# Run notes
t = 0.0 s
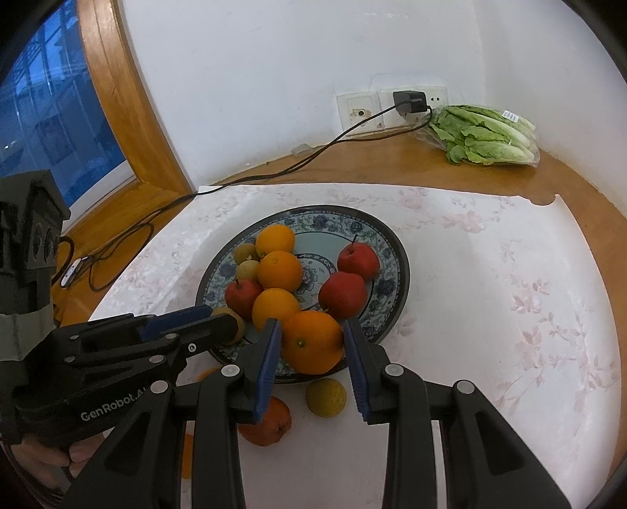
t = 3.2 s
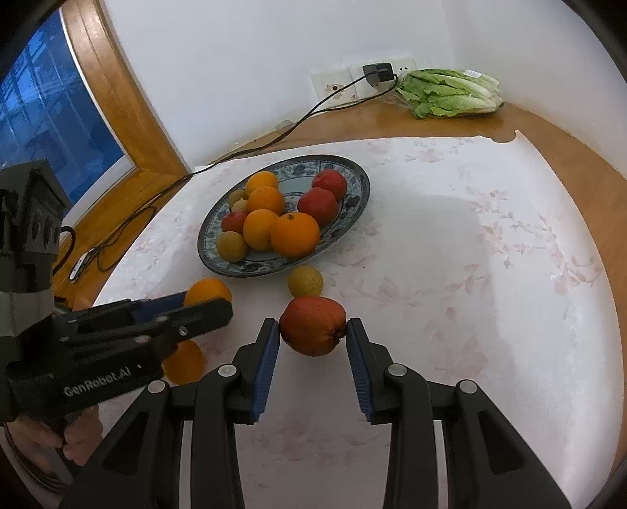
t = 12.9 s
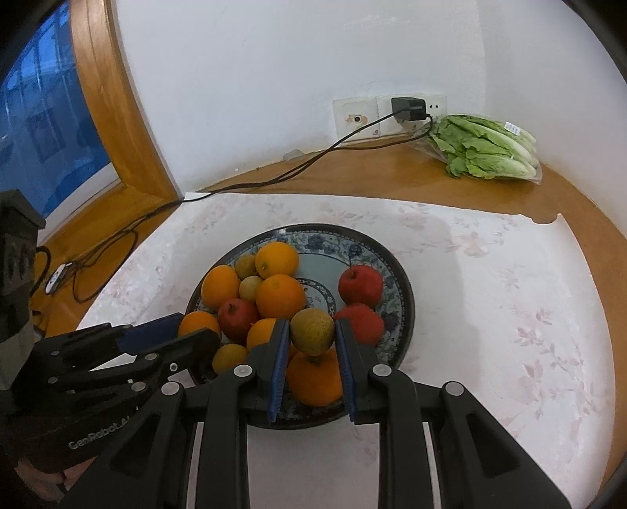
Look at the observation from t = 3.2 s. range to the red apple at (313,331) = 10.9 centimetres
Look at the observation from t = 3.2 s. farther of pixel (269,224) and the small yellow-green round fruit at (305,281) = pixel (269,224)
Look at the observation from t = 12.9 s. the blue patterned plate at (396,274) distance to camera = 17.1 centimetres
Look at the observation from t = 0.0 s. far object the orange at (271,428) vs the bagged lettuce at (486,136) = the bagged lettuce
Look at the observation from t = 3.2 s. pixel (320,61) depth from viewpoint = 38.1 centimetres
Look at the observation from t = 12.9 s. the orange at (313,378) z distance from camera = 11.4 centimetres
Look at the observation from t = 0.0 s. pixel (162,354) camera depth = 9.4 centimetres
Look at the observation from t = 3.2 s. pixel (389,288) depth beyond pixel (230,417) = 8.9 centimetres
